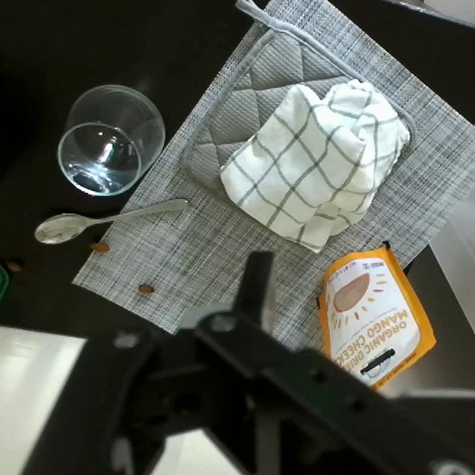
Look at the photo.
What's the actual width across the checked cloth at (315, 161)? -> 18.5 cm
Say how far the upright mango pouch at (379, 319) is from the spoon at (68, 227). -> 36.3 cm
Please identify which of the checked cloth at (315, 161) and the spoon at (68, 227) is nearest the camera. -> the checked cloth
